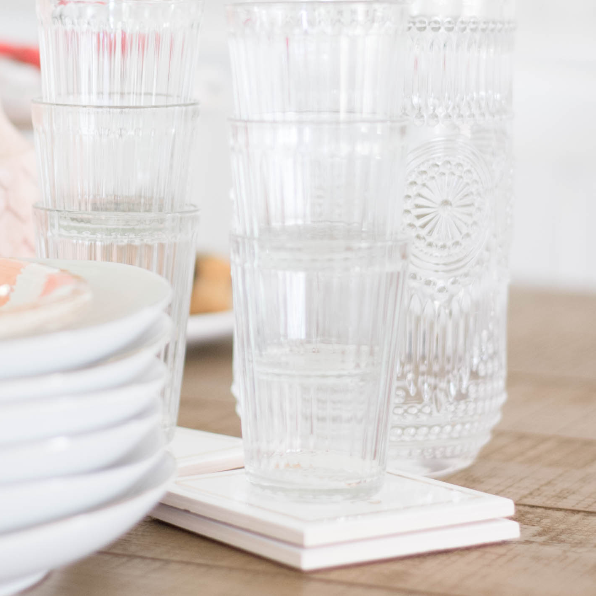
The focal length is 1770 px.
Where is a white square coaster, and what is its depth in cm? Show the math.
Location: (348, 546)
Edges: (153, 513), (517, 537)
Span in pixels = √((517 − 153)² + (537 − 513)²) = 365 px
Actual span ≈ 14.2 cm
Depth = focal length × actual span / span in pixels = 1770 × 14.2 / 365 = 68.9 cm
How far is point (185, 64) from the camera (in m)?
0.793
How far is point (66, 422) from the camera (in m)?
0.595
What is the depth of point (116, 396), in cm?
60.7
